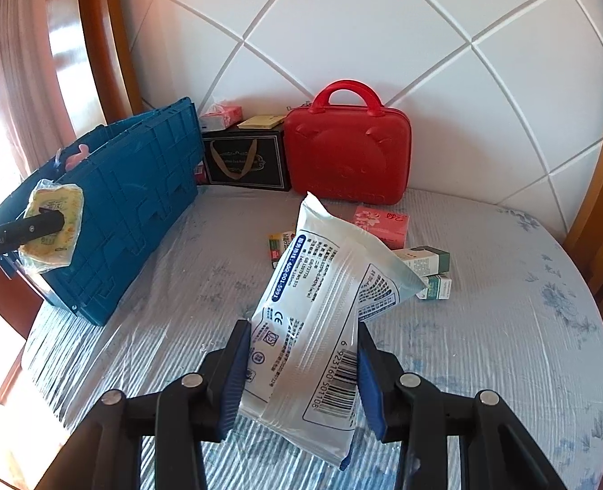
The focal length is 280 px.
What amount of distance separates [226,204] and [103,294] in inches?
16.82

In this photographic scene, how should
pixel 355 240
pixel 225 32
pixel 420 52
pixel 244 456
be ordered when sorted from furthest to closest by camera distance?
pixel 225 32, pixel 420 52, pixel 244 456, pixel 355 240

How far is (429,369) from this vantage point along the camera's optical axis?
1.172ft

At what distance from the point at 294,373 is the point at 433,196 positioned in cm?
73.1

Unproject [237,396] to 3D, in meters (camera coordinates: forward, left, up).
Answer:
(0.081, 0.021, -0.051)

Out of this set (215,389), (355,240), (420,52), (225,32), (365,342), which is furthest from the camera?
(225,32)

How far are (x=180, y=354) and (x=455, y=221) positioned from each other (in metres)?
0.672

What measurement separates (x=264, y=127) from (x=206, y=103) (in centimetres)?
29.2

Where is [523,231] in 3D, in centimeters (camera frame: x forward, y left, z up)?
(56.3, -59.7, 4.5)

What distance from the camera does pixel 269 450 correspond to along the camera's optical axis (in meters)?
0.293

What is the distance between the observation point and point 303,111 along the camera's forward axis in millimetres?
586

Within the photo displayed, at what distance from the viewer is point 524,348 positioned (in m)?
0.343

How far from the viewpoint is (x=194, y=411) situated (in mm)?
62

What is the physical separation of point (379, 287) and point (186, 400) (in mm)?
85

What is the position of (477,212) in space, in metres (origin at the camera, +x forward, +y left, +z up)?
(0.637, -0.478, 0.094)

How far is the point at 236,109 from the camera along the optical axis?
73.5 cm

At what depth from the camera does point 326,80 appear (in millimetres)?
633

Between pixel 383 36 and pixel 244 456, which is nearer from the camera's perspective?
pixel 244 456

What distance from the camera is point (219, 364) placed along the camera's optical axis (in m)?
0.079

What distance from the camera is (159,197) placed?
1.843ft

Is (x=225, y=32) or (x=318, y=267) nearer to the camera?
(x=318, y=267)

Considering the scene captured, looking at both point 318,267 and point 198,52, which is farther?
point 198,52

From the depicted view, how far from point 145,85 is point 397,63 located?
2.818 ft
